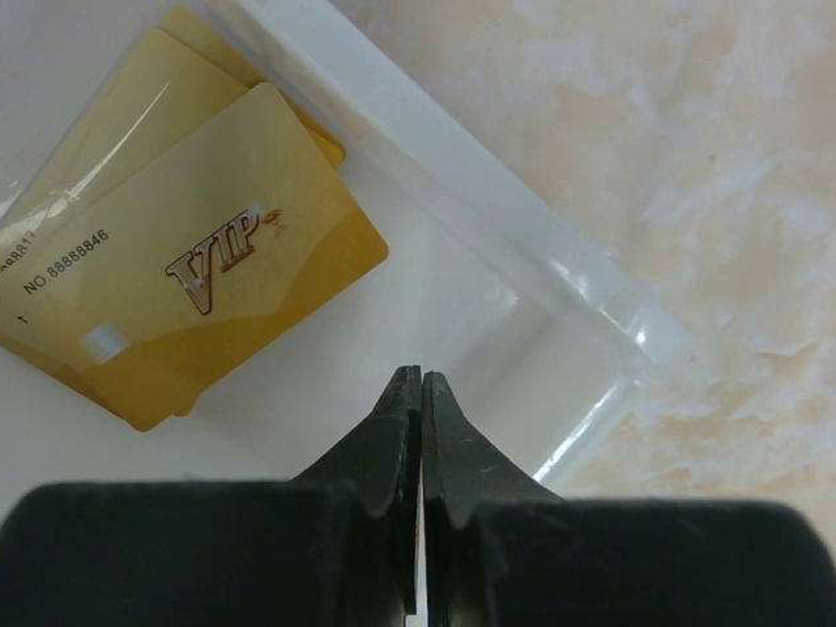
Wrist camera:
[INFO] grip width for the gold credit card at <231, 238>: 5.4 centimeters
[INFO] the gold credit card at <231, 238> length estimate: 8.7 centimeters
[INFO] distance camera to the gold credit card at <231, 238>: 14.6 centimeters
